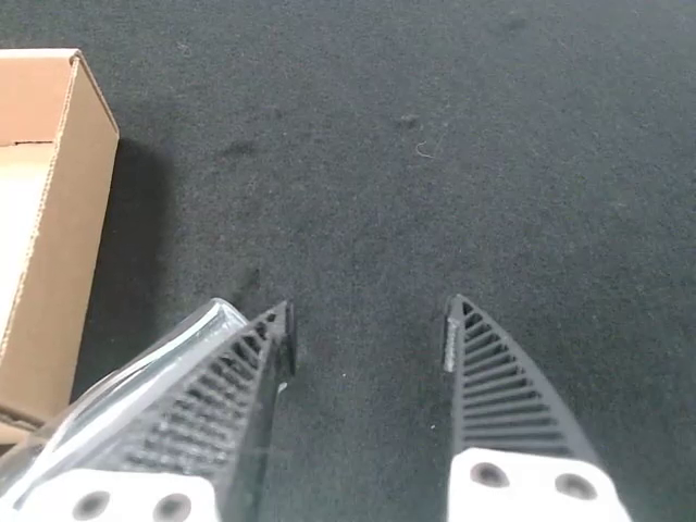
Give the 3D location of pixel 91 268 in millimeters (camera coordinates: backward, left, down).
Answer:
(-210, 106, 6)

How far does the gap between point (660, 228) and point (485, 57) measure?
132 millimetres

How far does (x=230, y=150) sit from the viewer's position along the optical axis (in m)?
0.249

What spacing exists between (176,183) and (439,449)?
16.7 cm

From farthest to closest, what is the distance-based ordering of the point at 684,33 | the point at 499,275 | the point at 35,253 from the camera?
1. the point at 684,33
2. the point at 499,275
3. the point at 35,253

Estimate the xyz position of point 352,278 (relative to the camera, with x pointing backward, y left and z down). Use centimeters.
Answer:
(-21.4, -0.5, 1.1)

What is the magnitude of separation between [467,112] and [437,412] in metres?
0.158

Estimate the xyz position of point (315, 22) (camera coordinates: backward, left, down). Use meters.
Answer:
(-0.299, 0.015, -0.140)

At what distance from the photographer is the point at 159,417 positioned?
3.67 inches

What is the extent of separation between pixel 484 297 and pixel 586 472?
0.133 meters

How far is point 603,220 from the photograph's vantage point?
0.753 ft

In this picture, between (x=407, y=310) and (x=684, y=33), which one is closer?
(x=407, y=310)

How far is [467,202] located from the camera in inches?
9.22

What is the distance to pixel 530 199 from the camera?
23.5 cm

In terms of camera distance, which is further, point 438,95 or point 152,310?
point 438,95

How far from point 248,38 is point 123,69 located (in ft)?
0.238

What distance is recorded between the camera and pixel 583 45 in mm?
288

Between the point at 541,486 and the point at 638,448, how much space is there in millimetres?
133

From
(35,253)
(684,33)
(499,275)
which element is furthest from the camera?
(684,33)

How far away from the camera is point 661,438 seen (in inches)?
7.15

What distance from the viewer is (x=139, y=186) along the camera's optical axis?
237 mm

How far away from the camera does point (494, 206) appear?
9.18 inches

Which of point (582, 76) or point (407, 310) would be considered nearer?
point (407, 310)
